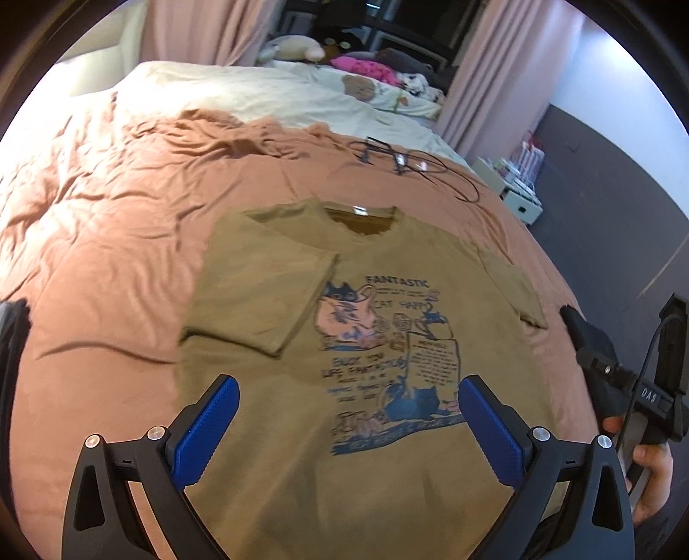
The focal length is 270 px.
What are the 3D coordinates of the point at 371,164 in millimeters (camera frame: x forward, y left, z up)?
(601, -61, 335)

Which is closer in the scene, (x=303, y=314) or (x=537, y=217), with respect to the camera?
(x=303, y=314)

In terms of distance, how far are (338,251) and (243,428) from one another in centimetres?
28.3

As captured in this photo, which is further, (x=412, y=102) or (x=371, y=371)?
(x=412, y=102)

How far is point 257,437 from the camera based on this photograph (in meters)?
0.205

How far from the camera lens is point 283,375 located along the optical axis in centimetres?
25.1

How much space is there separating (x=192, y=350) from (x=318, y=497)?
18.7 cm

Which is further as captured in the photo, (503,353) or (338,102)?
(338,102)

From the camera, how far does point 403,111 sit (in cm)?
126.2

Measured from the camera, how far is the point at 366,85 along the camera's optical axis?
3.697 ft

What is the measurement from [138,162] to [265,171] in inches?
12.29

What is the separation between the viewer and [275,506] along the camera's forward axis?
0.169 meters

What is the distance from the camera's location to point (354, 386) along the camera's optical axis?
26.6 centimetres

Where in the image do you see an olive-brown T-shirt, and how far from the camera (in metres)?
[388, 276], 0.398 metres

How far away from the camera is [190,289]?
288 millimetres

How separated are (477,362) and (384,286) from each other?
17.4 centimetres

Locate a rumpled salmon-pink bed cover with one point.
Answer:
(108, 241)

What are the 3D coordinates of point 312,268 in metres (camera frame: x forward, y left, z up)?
(0.355, 0.046, 0.041)

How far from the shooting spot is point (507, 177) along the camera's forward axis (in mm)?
1248
